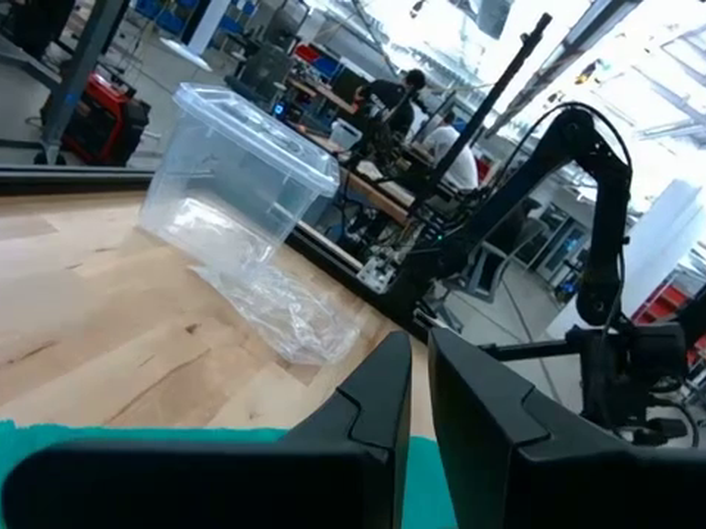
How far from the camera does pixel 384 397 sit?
70mm

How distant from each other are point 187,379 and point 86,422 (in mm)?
93

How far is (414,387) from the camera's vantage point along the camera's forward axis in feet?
2.06

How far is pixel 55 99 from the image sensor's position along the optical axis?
6.680 ft

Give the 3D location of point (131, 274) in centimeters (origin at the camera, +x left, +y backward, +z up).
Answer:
(20.9, -45.6, -0.9)

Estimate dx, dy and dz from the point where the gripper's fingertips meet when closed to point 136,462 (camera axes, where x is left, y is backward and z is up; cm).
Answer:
(2.9, 7.5, 0.6)

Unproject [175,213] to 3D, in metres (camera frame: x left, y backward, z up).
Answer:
(0.195, -0.533, 0.056)

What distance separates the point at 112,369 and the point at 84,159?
251.0cm

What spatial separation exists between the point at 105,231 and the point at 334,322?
0.947ft

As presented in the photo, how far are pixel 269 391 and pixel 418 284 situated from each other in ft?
1.26

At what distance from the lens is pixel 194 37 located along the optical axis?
2.99 metres

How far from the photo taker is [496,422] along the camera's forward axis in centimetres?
6.3

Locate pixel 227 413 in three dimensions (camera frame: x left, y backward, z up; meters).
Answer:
(0.099, -0.377, -0.118)

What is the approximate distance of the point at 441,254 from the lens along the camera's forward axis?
0.74 meters

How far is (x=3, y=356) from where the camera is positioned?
0.30 meters

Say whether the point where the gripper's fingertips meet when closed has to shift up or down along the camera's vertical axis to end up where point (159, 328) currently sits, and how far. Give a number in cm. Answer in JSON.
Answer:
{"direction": "down", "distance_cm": 3.5}

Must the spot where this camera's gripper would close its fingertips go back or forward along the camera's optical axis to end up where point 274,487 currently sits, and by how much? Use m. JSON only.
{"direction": "back", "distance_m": 0.075}

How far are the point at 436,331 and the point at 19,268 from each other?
386 mm

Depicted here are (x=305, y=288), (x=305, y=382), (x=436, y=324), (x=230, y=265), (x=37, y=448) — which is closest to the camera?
(x=37, y=448)

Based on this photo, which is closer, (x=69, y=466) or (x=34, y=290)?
(x=69, y=466)

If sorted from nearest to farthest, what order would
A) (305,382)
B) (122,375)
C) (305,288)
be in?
(122,375)
(305,382)
(305,288)

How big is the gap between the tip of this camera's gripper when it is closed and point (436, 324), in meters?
0.71

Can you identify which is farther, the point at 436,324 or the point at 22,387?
the point at 436,324

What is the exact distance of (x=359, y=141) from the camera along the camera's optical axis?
238.6 cm

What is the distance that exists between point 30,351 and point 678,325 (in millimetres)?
709

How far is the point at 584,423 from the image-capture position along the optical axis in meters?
0.06

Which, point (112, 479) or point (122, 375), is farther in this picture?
point (122, 375)
